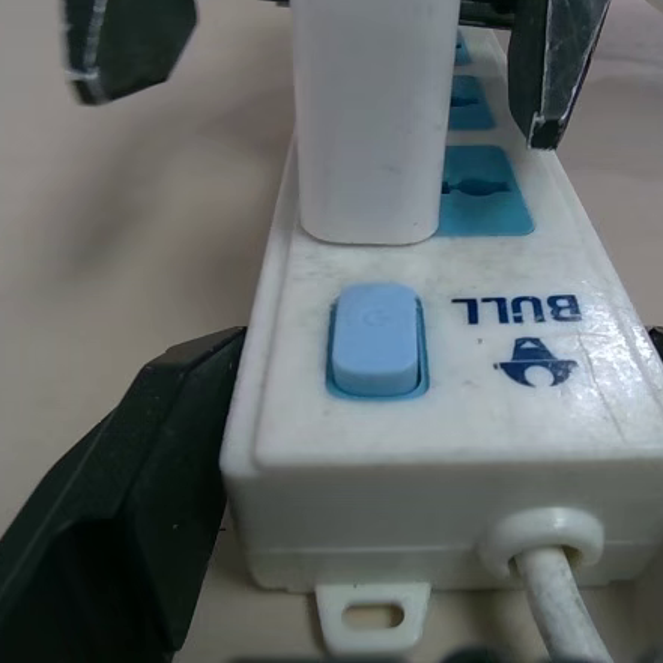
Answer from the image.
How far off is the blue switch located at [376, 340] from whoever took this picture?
3 inches
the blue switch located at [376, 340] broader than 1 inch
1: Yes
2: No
2: No
